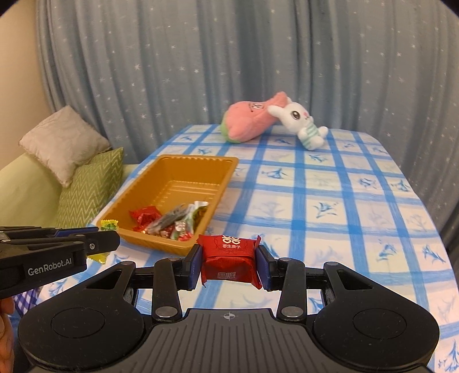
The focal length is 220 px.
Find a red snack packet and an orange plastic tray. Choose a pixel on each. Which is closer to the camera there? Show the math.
Red snack packet: at (228, 258), depth: about 12.8 cm
Orange plastic tray: at (174, 180), depth: about 54.4 cm
Depths: 12.8 < 54.4
Closer: red snack packet
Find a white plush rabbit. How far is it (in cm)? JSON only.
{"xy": [294, 115], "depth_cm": 55.8}
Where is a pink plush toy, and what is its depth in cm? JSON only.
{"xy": [246, 119], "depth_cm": 61.5}
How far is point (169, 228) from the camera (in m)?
0.38
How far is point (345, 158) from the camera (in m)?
0.56
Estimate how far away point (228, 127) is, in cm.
63.7
